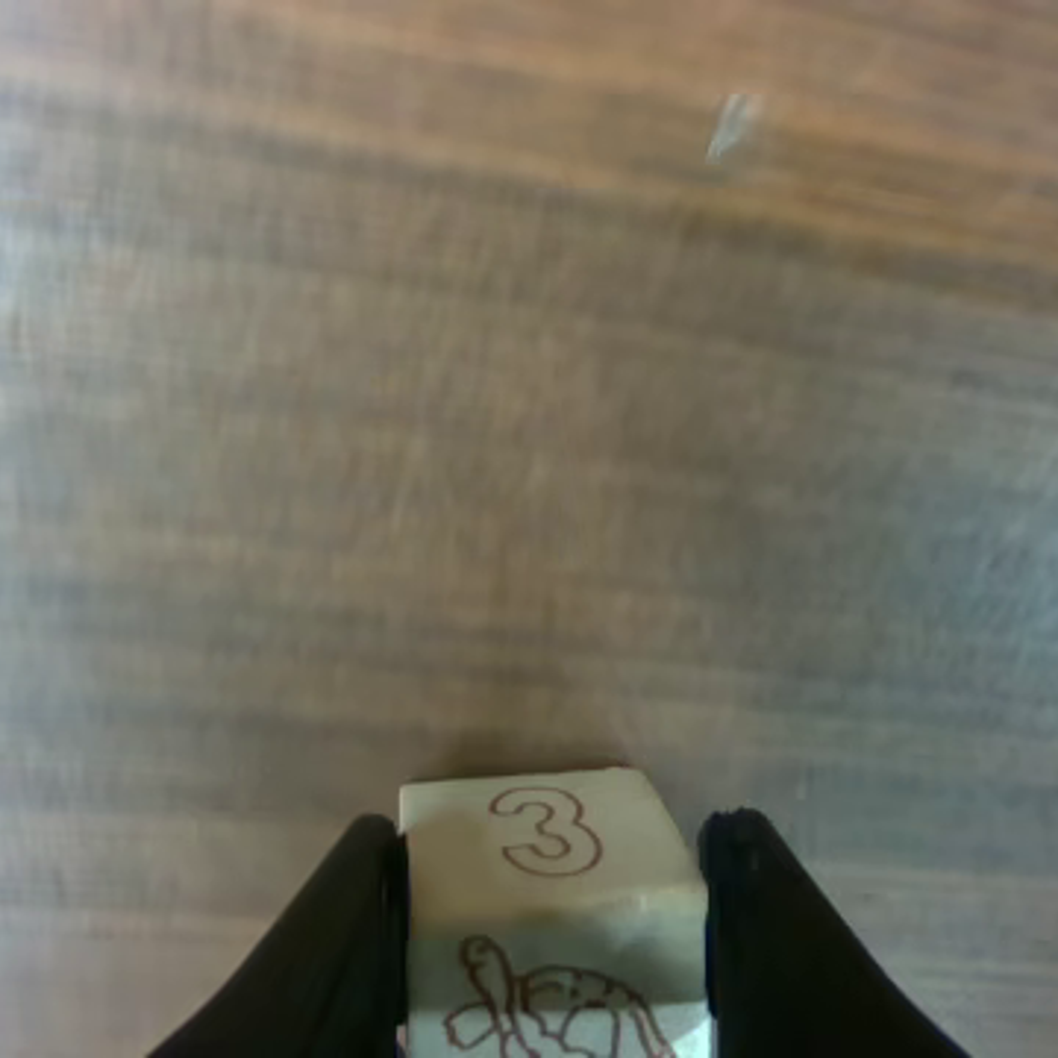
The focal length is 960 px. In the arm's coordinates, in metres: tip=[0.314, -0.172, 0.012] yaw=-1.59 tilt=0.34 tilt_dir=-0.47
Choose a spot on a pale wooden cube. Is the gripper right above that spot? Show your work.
Pale wooden cube: pixel (553, 883)
Going straight down, the gripper lands at: (550, 868)
Error right in the picture ≈ 0.000 m
Error up in the picture ≈ 0.000 m
Picture right, in the arm's axes = (cos(yaw), sin(yaw)) = (cos(-1.59), sin(-1.59)) = (-0.019, -1.000)
Picture up, in the arm's axes = (-sin(yaw), cos(yaw)) = (1.000, -0.019)
Move = error right × picture right + error up × picture up = 0.000 × (-0.019, -1.000) + 0.000 × (1.000, -0.019) = (0.000, 0.000) m
New position = tip + move = (0.314, -0.172) + (0.000, 0.000) = (0.314, -0.172) m
Distance to move = √(0.000² + 0.000²) = 0.000 m
Lined up (within 0.02 m)? 0.000 < 0.02, so yes
